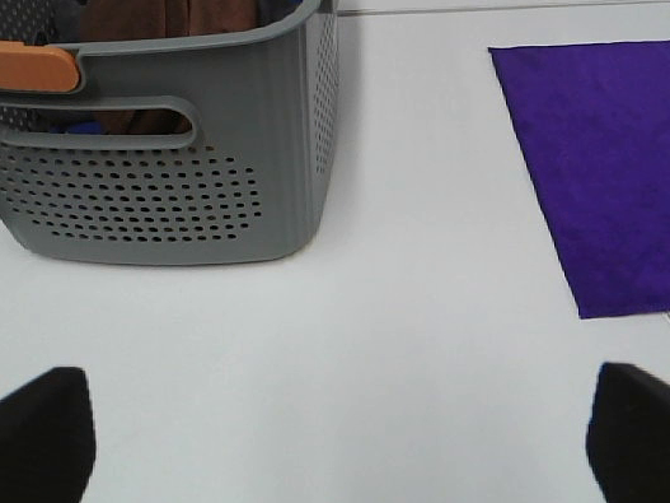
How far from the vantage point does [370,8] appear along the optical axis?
70.1 cm

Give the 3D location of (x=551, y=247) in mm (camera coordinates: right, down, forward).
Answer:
(160, -3, 464)

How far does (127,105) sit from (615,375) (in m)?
0.295

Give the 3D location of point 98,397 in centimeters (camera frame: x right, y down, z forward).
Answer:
(-14.9, 9.2, 40.1)

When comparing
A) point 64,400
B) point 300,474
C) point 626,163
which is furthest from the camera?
point 626,163

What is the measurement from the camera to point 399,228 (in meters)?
0.483

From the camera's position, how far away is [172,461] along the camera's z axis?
37.1 centimetres

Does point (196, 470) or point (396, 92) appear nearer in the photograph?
point (196, 470)

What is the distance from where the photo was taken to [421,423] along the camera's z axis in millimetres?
379

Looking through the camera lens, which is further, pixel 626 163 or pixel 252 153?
pixel 626 163

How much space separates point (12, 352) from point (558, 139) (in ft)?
1.493

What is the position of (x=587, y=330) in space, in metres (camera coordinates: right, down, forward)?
(0.167, 0.052, 0.416)

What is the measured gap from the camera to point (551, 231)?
1.558ft

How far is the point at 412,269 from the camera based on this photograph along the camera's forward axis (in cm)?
45.6

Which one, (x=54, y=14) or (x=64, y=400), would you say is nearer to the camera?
(x=64, y=400)

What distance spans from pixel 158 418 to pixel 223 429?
0.042m

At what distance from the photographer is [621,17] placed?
0.668m

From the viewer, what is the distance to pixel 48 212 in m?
0.424

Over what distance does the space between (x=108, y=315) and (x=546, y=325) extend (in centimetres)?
30.0

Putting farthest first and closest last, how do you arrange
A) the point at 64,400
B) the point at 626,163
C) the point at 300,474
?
the point at 626,163 > the point at 300,474 > the point at 64,400

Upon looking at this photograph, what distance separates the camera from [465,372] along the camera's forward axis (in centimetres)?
40.0

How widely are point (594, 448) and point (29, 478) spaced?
3.90 inches

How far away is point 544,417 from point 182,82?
0.282 metres
